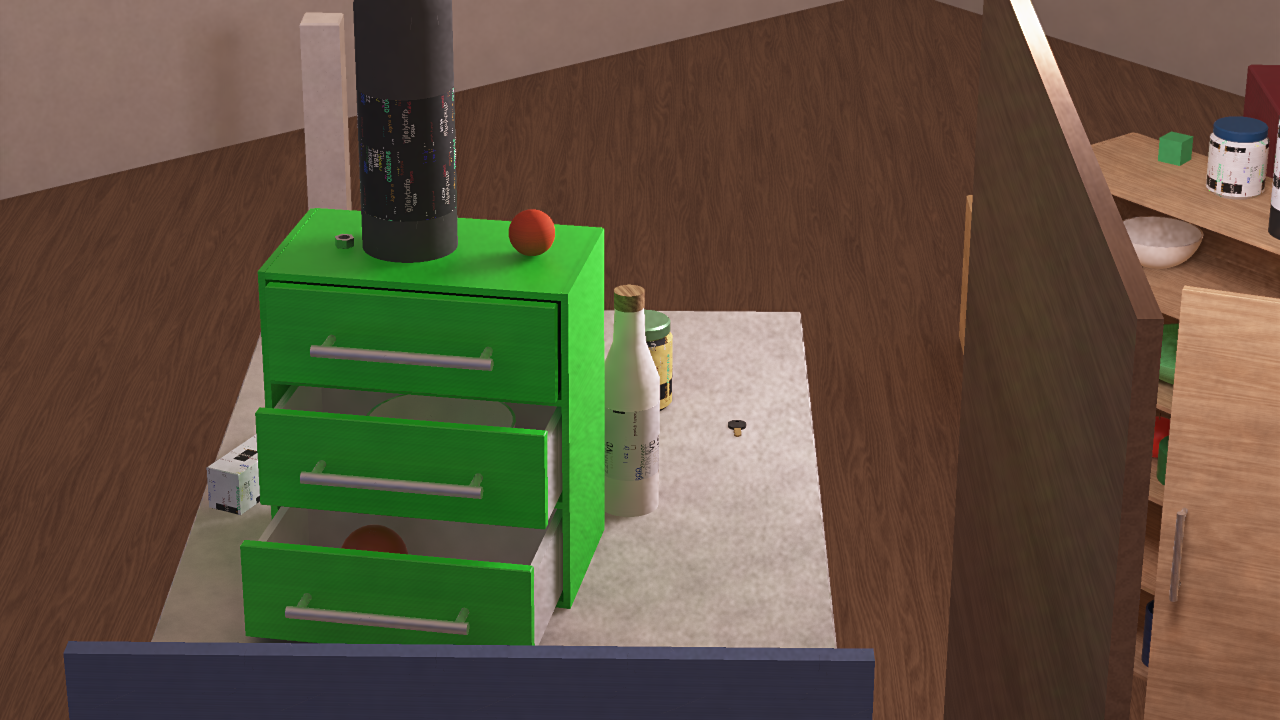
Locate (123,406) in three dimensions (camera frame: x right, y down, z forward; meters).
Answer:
(-0.914, 0.082, 4.859)

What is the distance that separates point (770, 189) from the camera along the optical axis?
5.896 m

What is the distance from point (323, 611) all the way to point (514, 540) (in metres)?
0.238

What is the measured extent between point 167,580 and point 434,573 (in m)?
1.925

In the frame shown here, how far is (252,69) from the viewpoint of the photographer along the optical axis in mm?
6118

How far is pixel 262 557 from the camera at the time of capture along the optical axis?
2.454 metres

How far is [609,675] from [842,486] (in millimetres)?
2421

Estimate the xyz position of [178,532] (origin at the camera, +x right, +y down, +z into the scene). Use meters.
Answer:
(-0.742, 0.277, 4.414)

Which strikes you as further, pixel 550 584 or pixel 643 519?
pixel 643 519

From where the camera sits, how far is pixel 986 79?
304.1 centimetres

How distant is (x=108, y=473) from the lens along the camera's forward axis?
15.129 ft

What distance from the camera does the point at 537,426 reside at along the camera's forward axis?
8.567 feet

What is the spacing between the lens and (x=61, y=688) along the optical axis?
3.963m

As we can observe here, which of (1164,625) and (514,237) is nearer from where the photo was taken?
(514,237)

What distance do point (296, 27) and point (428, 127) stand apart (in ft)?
12.429

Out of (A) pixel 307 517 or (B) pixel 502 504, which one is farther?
(A) pixel 307 517

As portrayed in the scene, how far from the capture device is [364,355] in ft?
7.997

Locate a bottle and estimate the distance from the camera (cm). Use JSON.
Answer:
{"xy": [630, 412], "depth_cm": 268.4}
